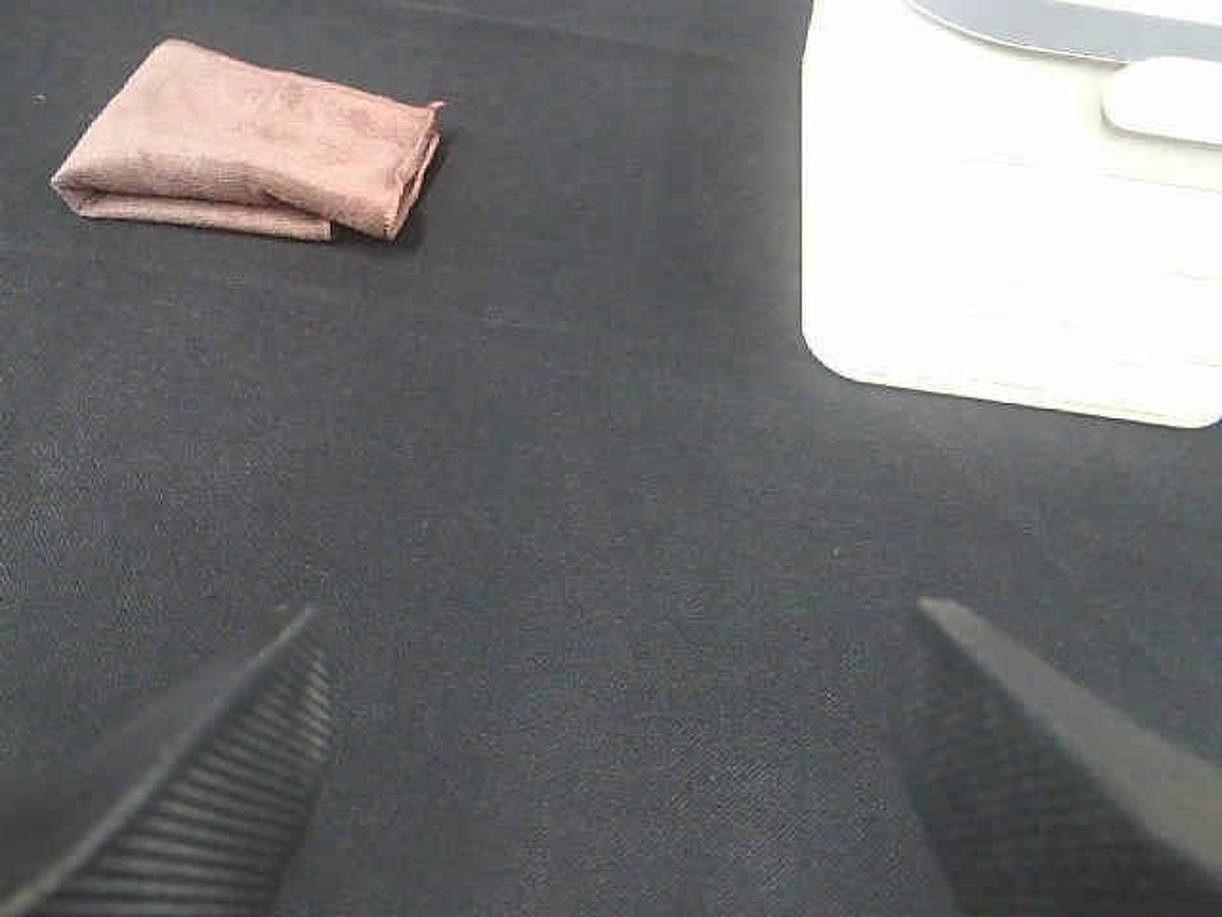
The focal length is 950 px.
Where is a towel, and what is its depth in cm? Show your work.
Location: (249, 144)
Edge pixels: (90, 124), (432, 160)
Span in the image = √((432 - 90)² + (160 - 124)²) = 344 px
True span ≈ 15.2 cm
Distance = focal length × true span / span in the image = 950 × 15.2 / 344 = 42.0 cm
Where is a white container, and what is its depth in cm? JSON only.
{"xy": [1011, 209], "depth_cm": 34.1}
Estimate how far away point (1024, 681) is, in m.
0.098
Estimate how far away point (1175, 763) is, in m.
0.080
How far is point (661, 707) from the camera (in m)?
0.334
